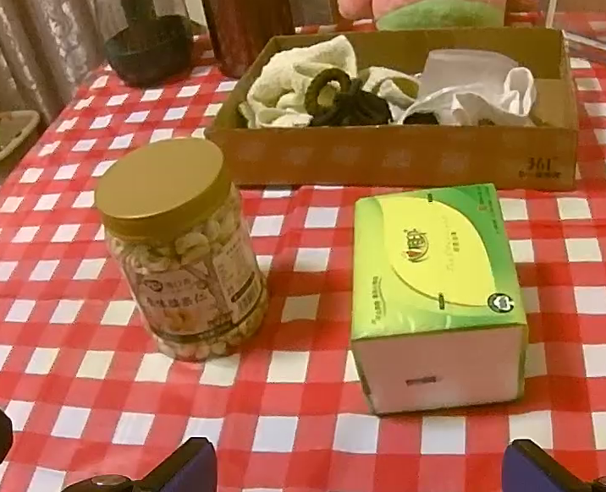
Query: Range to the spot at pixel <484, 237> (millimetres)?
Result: About 380 mm.
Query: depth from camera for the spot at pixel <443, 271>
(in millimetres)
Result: Looks like 362 mm.
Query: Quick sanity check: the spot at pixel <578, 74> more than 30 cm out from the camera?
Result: yes
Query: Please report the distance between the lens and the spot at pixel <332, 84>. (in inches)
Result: I'd say 22.9 in.
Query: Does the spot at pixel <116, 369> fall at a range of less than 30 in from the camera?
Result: yes
